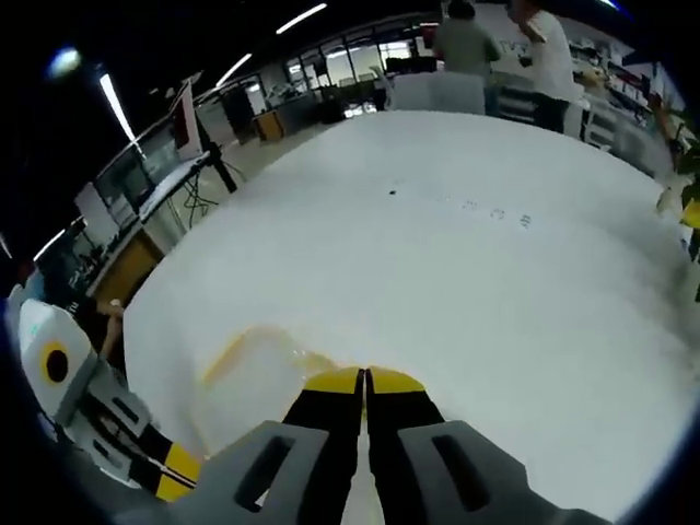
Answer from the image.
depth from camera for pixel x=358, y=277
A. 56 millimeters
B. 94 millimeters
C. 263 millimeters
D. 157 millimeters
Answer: C. 263 millimeters
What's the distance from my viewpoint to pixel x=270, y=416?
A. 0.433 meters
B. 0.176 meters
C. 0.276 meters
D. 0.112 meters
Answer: B. 0.176 meters
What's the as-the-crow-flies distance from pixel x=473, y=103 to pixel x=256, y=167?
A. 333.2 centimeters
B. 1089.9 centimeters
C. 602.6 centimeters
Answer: A. 333.2 centimeters
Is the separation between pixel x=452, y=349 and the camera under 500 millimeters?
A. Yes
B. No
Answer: A. Yes
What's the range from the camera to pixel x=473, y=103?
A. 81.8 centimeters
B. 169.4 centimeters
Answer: A. 81.8 centimeters
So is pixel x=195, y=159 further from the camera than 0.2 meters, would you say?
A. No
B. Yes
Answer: B. Yes
